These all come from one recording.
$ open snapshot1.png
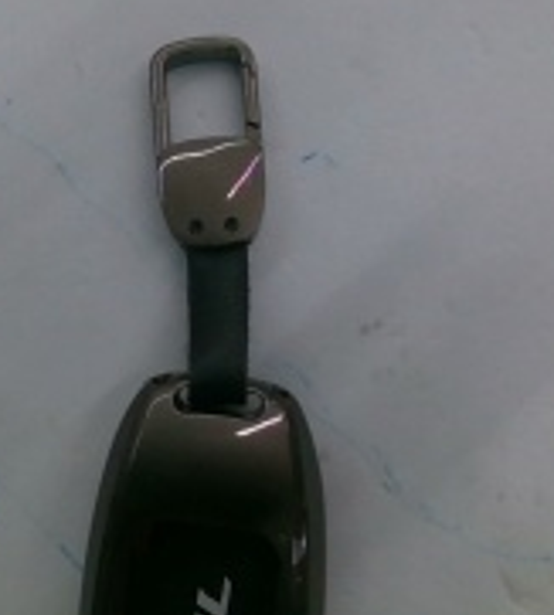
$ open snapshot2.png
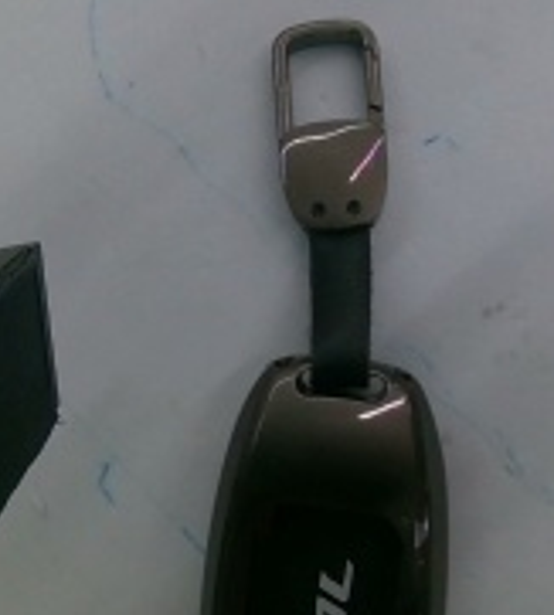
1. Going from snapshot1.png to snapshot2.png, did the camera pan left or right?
left
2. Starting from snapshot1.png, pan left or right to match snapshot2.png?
left
